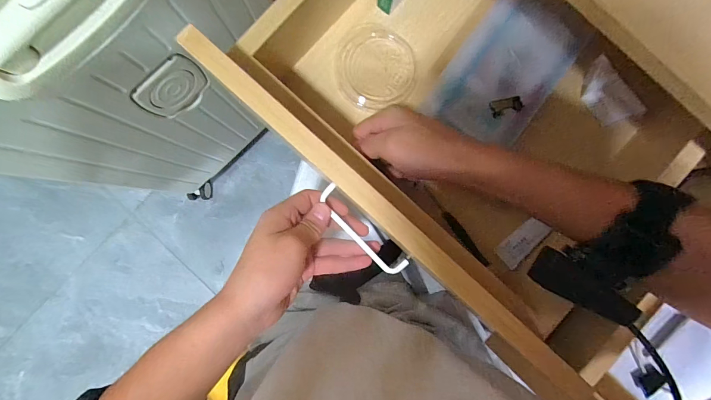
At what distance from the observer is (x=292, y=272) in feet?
0.889

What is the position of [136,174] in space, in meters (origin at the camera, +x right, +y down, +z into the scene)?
(-0.392, -0.046, 0.609)

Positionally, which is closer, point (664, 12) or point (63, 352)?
point (664, 12)

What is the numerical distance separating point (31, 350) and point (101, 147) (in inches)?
31.58

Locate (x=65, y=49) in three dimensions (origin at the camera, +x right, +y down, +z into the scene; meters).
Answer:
(-0.296, -0.154, 0.347)

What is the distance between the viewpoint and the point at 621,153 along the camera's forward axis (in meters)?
0.370

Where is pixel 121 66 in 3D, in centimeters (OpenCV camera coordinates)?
(-28.3, -16.1, 41.2)

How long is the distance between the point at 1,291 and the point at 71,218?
279 millimetres

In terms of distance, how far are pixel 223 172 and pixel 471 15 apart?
0.770 meters

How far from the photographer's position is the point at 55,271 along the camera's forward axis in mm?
961

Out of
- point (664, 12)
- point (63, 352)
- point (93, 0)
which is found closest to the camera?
point (93, 0)

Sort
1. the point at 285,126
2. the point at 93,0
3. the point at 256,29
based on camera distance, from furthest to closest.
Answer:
the point at 93,0 → the point at 256,29 → the point at 285,126

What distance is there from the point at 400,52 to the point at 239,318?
12.03 inches

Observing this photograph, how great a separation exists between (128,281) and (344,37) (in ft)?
3.118

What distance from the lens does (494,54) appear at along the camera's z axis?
0.367 metres

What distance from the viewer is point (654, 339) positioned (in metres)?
0.367

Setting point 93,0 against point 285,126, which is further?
point 93,0

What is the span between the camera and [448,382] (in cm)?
26.7

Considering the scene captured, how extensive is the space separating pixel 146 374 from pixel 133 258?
2.868 ft

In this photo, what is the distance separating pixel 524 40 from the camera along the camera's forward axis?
36.4 centimetres

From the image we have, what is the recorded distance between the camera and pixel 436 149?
267 millimetres

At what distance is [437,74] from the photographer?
1.206ft

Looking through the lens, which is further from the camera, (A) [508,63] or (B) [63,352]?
(B) [63,352]
